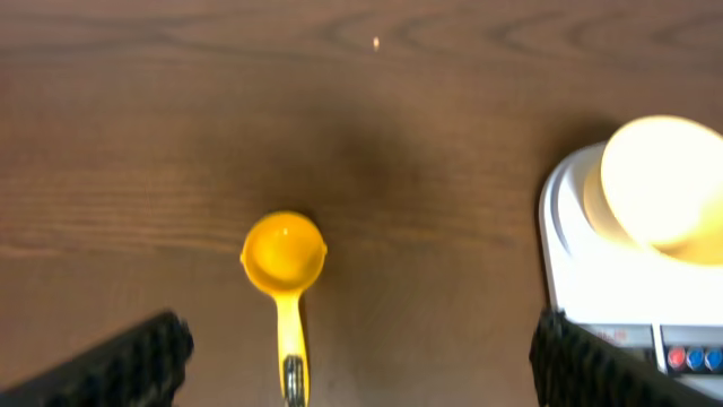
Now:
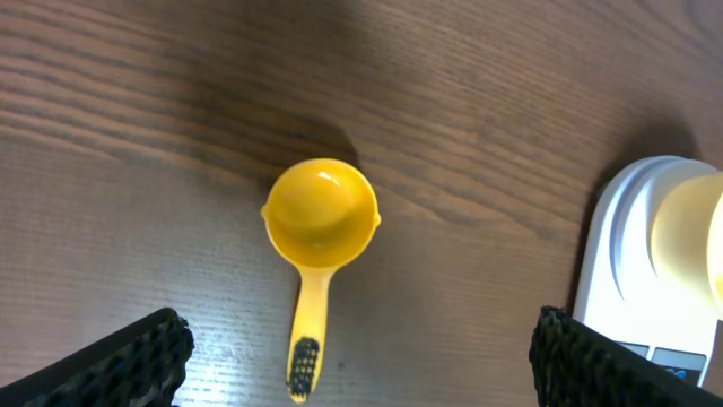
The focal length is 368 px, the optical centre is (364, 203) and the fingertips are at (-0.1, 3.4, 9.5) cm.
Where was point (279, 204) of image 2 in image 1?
[251, 251]
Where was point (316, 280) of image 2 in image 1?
[288, 304]
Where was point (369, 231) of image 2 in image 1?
[321, 258]
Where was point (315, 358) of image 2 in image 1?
[302, 373]
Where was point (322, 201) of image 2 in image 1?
[282, 244]
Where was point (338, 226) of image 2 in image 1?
[298, 259]
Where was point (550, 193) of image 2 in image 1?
[493, 208]
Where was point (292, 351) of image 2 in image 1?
[281, 369]
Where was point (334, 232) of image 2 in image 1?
[296, 264]
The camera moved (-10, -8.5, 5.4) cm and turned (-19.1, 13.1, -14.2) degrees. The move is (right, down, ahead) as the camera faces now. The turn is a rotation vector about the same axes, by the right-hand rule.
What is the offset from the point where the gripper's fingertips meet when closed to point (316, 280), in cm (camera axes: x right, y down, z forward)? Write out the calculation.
In image 1: (288, 304)
Lens distortion: small
Corrected for the turn = (288, 304) rotated by (19.1, -13.1, 14.2) degrees = (189, 149)
Shift in y = 149 - 280 = -131 px
Pixels from centre = 149 - 203 = -54 px
Depth = (focal length × move down - pixels from centre × move ahead) / shift = (368 × (-8.5) - (-54) × 5.4) / (-131) = (-3128 - (-291.6)) / (-131) = -2836.4 / (-131) = 21.7 cm
Right of the camera = (x - centre x) × depth / focal length = (316 - 364) × 21.7 / 368 = -2.8 cm
Down from the camera = (y - centre y) × depth / focal length = (280 - 203) × 21.7 / 368 = 4.5 cm
From the fingertips = (right, down, depth) - fingertips = (-2.8, 4.5, 21.7) - (-0.1, 3.4, 9.5) = (-2.7, 1.1, 12.2) cm
Would closing now pinch that exact spot? no
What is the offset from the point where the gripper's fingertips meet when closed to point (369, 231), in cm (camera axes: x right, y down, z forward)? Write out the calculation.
In image 1: (321, 258)
Lens distortion: small
Corrected for the turn = (321, 258) rotated by (19.1, -13.1, 14.2) degrees = (233, 110)
Shift in x = 233 - 369 = -136 px
Pixels from centre = 233 - 364 = -131 px
Depth = (focal length × move right - pixels from centre × move ahead) / shift = (368 × (-10) - (-131) × 5.4) / (-136) = (-3680 - (-707.4)) / (-136) = -2972.6 / (-136) = 21.9 cm
Right of the camera = (x - centre x) × depth / focal length = (369 - 364) × 21.9 / 368 = 0.3 cm
Down from the camera = (y - centre y) × depth / focal length = (231 - 203) × 21.9 / 368 = 1.7 cm
From the fingertips = (right, down, depth) - fingertips = (0.3, 1.7, 21.9) - (-0.1, 3.4, 9.5) = (0.4, -1.7, 12.4) cm
Would closing now pinch that exact spot? no
